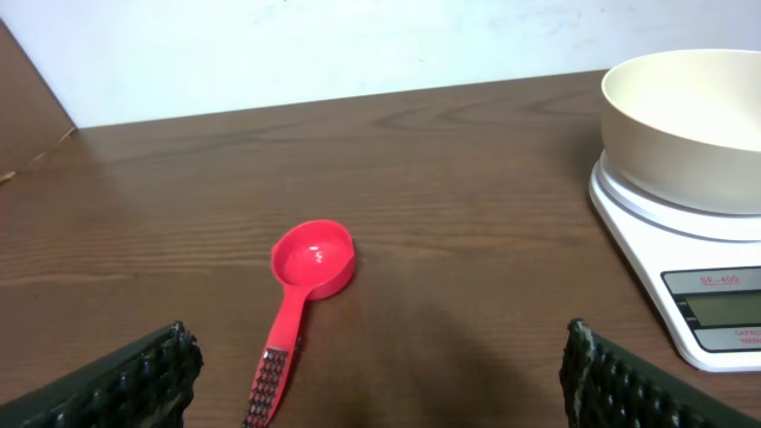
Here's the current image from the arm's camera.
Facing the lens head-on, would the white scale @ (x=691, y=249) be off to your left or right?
left
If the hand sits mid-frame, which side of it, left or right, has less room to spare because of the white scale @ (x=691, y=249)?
right
